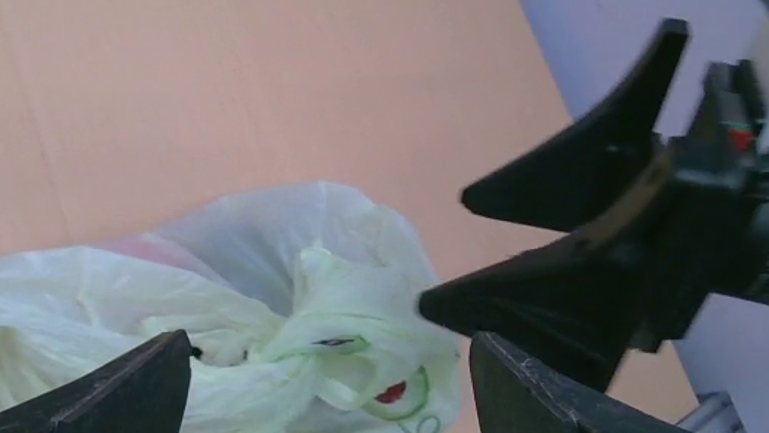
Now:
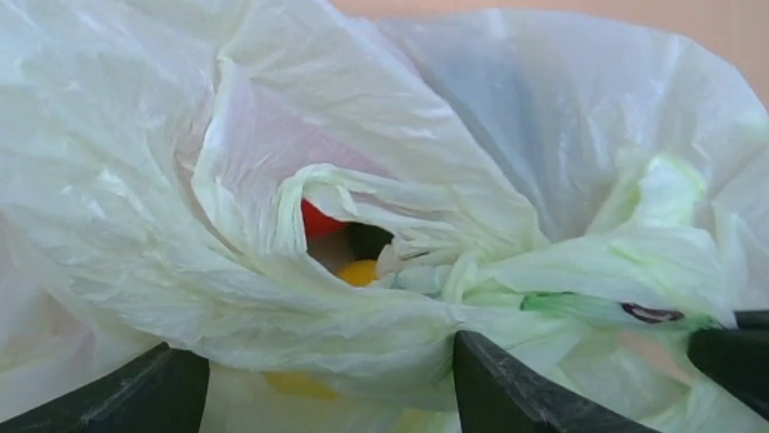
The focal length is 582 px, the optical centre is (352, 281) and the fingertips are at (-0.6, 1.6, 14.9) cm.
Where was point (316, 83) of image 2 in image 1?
[125, 289]
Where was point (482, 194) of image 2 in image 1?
[234, 307]
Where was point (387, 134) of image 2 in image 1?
[168, 297]
